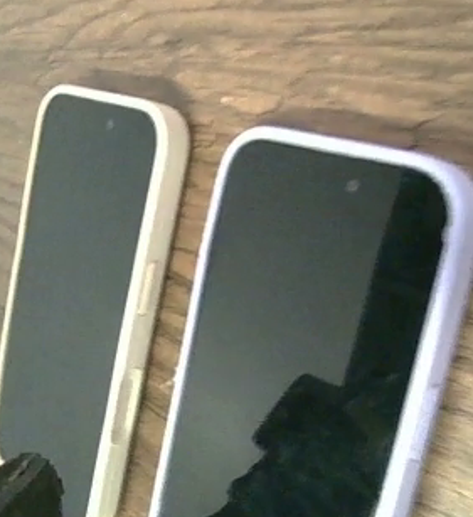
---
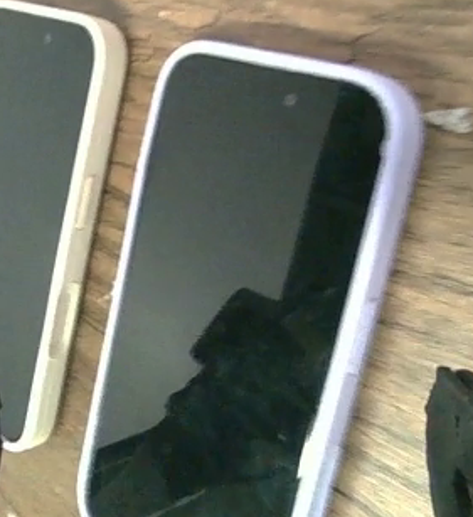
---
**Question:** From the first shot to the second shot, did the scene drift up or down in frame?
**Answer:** up

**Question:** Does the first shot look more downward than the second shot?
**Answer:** no

